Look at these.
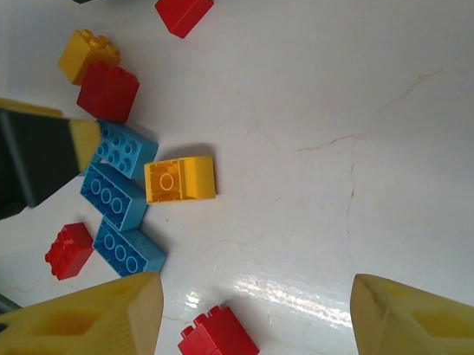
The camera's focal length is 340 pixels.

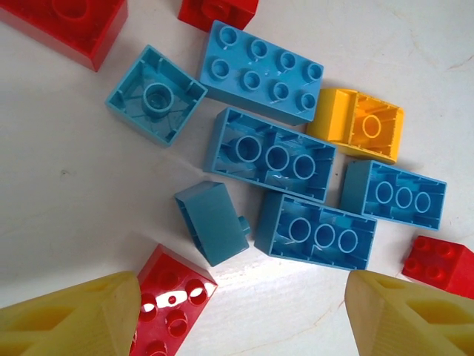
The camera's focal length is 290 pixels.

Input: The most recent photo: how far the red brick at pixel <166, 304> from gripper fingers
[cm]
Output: 5.6
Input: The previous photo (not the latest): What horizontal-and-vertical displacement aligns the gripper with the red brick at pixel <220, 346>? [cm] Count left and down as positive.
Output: 2.3, 13.0
